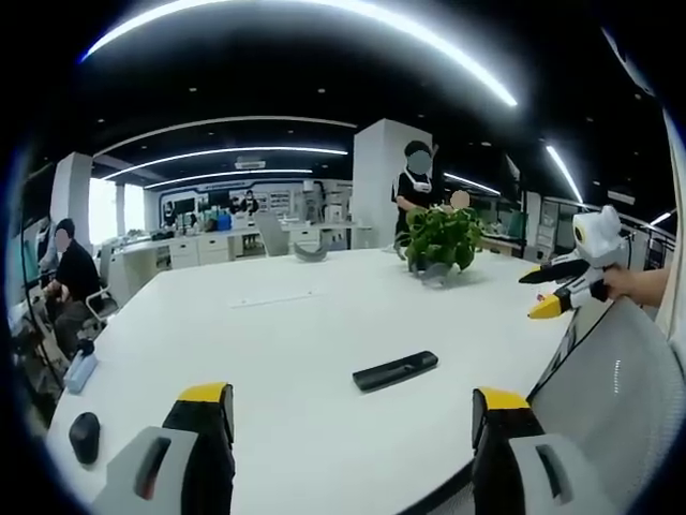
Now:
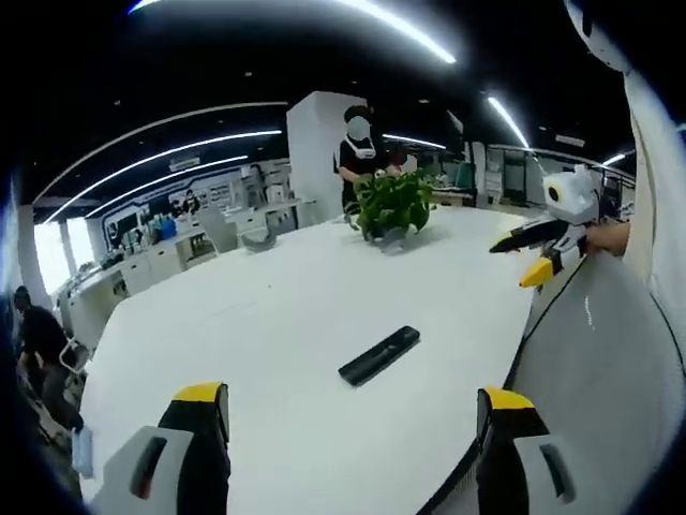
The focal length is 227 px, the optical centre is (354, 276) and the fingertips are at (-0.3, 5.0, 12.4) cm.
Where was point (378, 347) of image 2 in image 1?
[396, 363]
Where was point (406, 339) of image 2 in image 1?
[424, 363]
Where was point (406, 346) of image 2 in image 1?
[423, 368]
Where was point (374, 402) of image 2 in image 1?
[381, 411]
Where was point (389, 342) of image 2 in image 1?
[407, 361]
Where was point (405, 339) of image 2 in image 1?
[423, 363]
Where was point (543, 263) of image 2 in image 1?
[552, 300]
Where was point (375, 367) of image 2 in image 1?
[389, 380]
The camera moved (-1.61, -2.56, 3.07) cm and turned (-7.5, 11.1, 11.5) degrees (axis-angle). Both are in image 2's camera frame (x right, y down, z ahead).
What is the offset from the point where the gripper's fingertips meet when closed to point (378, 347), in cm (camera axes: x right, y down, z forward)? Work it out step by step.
Same point in image 1: (396, 363)
Lens distortion: too large to triangulate
Depth ≈ 35.0 cm
Right of the camera ≈ 3.8 cm
Down from the camera ≈ 11.4 cm
From the fingertips = (right, down, depth) - fingertips = (3.8, 11.4, 35.0) - (-0.3, 5.0, 12.4) = (4.1, 6.4, 22.6) cm
Between the fingers? no
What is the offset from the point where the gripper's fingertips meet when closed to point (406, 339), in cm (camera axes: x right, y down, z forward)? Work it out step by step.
Same point in image 1: (424, 363)
Lens distortion: too large to triangulate
Depth ≈ 36.1 cm
Right of the camera ≈ 8.7 cm
Down from the camera ≈ 10.5 cm
From the fingertips = (right, down, depth) - fingertips = (8.7, 10.5, 36.1) - (-0.3, 5.0, 12.4) = (9.0, 5.5, 23.7) cm
Between the fingers? no
